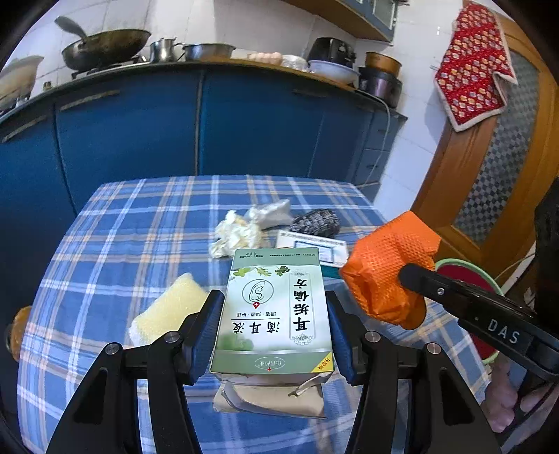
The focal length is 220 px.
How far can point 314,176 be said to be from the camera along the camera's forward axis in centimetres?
90.1

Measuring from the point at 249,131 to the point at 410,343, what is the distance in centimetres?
63.8

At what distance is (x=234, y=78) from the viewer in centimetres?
44.8

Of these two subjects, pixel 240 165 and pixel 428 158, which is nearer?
pixel 240 165

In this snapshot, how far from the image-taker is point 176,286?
0.590 ft

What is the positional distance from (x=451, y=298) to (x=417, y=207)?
1.348 meters

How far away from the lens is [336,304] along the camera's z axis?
0.103 metres

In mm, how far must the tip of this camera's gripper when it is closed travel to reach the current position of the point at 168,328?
96

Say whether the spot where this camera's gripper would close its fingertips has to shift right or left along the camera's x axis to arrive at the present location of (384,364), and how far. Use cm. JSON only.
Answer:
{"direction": "right", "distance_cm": 3.9}

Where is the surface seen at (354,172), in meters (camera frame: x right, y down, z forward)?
(0.437, -0.364, 1.084)

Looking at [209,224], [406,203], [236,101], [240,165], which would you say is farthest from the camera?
[406,203]

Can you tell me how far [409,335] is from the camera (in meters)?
0.191

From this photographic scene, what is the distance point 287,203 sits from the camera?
0.983 ft

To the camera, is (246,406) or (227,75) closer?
(246,406)

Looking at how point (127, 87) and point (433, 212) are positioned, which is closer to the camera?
point (127, 87)

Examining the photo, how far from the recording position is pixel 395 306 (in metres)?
0.139

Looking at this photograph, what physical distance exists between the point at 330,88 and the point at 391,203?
3.257 feet

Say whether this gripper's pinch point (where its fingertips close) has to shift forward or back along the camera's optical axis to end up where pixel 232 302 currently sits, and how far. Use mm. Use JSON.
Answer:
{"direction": "back", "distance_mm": 19}

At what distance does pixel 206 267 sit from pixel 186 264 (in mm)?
24

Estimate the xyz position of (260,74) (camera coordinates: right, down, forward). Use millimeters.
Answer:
(-41, -462, 475)

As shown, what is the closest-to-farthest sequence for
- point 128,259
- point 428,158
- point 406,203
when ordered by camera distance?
point 128,259
point 428,158
point 406,203

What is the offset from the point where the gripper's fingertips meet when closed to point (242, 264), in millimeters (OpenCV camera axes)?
(-20, -19, 2)

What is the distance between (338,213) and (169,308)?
30.2cm

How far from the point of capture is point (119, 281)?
19.2 cm

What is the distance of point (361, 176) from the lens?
1.149 meters

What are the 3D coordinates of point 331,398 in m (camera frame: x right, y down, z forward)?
(0.047, 0.133, 0.139)

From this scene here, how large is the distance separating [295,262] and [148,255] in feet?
0.624
